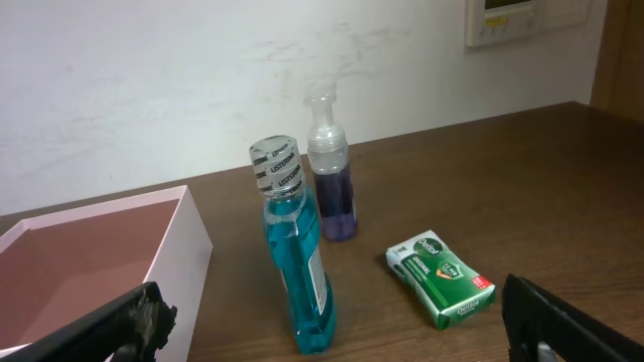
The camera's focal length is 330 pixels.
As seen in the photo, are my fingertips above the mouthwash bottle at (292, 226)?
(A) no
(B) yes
(A)
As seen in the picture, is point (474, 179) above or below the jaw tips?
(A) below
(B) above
(B)
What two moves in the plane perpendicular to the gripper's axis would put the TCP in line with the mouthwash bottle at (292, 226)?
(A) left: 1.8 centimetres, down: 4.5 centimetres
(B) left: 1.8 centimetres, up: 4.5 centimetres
(A)
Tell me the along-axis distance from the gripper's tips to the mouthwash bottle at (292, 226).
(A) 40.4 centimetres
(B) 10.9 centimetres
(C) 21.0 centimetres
(B)
